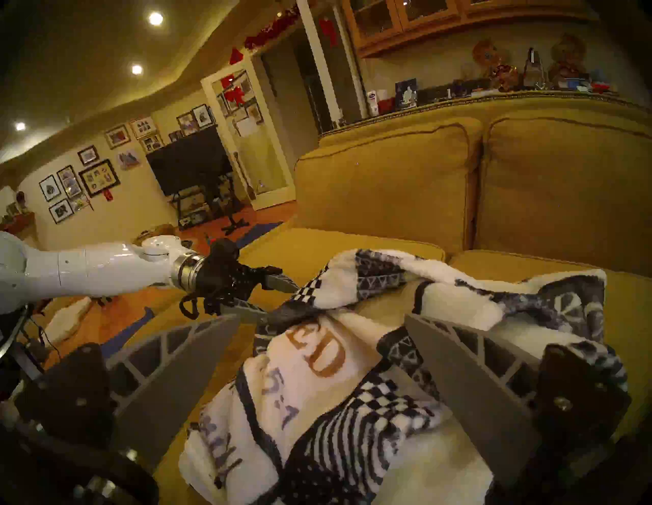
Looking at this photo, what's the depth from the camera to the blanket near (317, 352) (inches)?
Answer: 9.5 inches, roughly.
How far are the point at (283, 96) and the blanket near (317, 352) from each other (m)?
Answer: Around 3.938 metres, point to point.
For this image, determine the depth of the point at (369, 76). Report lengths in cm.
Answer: I'd estimate 208.4 centimetres.
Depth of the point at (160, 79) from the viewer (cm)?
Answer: Approximately 357.1 centimetres.
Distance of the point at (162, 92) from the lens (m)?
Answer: Approximately 3.782 metres.
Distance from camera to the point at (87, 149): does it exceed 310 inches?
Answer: No.
